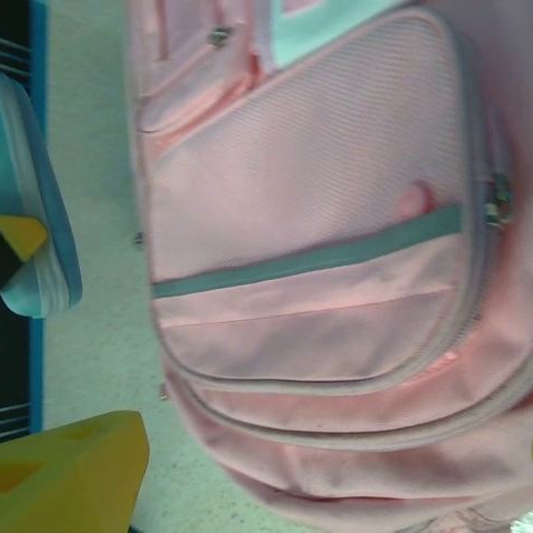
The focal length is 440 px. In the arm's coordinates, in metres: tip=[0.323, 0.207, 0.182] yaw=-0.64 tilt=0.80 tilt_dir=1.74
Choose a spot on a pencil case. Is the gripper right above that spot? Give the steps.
Pencil case: pixel (42, 200)
Where the gripper would land: (463, 378)
Error right in the picture ≈ -0.285 m
Error up in the picture ≈ 0.098 m
Picture right, in the arm's axes = (cos(yaw), sin(yaw)) = (cos(-0.64), sin(-0.64)) = (0.802, -0.597)
Picture up, in the arm's axes = (-sin(yaw), cos(yaw)) = (0.597, 0.802)
Move = error right · picture right + error up · picture up = -0.285 · (0.802, -0.597) + 0.098 · (0.597, 0.802) = (-0.170, 0.249) m
New position = tip + move = (0.323, 0.207) + (-0.170, 0.249) = (0.153, 0.456) m
Distance to move = √((-0.170)² + 0.249²) = 0.301 m
Lined up (within 0.02 m)? 0.301 ≥ 0.02, so no
